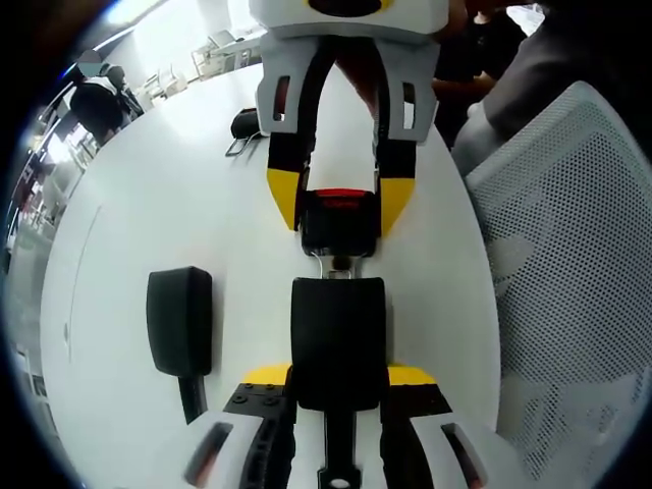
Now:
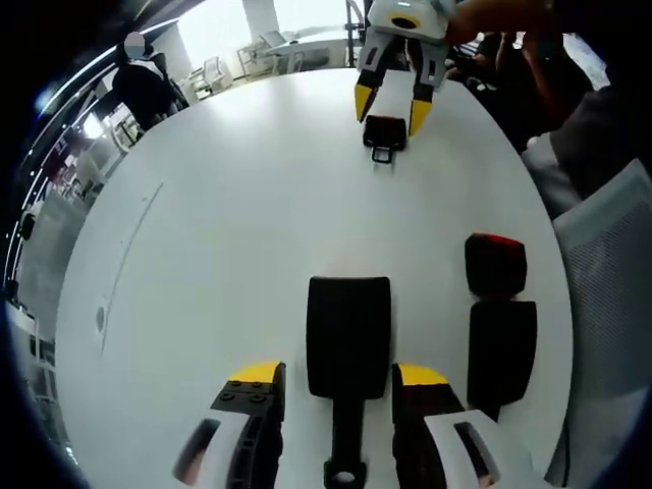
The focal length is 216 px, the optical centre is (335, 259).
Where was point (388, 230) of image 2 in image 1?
[225, 212]
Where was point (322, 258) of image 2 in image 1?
[175, 246]
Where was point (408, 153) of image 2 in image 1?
hidden
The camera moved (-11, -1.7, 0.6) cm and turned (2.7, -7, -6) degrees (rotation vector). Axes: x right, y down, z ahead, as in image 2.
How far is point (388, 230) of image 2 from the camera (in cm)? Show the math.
In image 1: (225, 212)
Lens distortion: too large to triangulate
Depth by eye ≈ 16.7 cm
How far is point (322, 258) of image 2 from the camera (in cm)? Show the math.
In image 1: (175, 246)
Lens distortion: too large to triangulate
Depth by eye ≈ 16.2 cm
